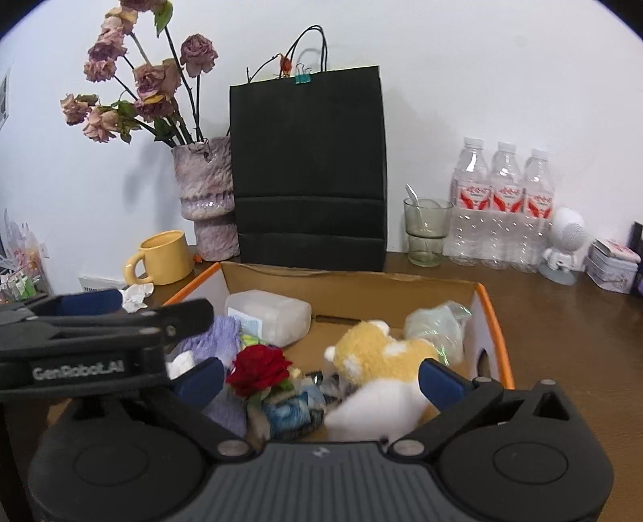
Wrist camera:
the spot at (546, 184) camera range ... 15.0 in
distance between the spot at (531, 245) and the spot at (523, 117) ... 9.4 in
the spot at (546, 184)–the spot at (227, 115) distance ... 24.6 in
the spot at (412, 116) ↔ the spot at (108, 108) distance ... 21.4 in
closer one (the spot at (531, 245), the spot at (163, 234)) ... the spot at (531, 245)
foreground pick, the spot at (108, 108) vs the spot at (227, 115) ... the spot at (108, 108)
